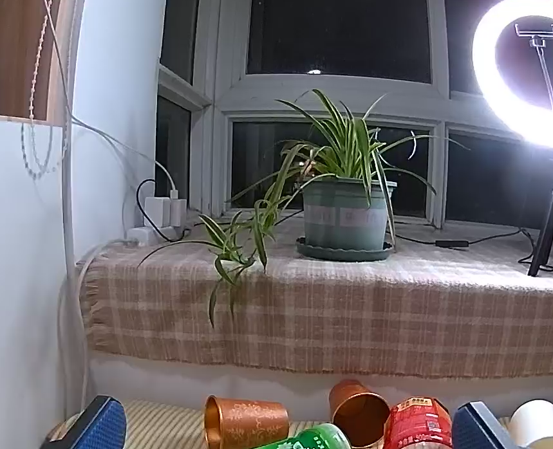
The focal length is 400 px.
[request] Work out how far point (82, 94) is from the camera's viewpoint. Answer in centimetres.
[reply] 51.6 cm
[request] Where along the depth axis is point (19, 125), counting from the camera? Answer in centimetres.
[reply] 40.1 cm
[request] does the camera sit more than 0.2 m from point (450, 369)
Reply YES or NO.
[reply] YES
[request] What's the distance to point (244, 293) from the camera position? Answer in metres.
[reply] 0.484 m
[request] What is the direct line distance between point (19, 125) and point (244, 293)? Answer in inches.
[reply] 14.1 in
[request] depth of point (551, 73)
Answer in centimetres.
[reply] 49.9 cm
